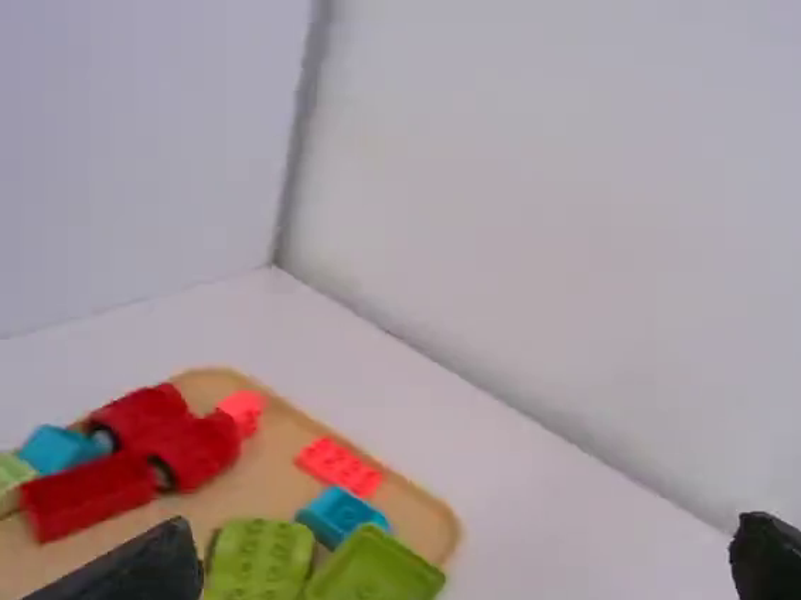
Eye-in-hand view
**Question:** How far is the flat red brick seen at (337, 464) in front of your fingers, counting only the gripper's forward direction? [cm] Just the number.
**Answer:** 27.7

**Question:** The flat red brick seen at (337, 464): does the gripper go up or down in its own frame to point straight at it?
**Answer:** down

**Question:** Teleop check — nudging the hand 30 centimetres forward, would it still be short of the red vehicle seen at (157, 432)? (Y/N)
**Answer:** N

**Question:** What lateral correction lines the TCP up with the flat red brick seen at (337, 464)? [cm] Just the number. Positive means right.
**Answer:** -10.0

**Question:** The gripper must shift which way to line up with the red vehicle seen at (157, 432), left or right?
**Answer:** left

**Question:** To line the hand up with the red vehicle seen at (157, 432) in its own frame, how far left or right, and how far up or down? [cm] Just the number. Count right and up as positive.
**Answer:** -21.2, -14.7

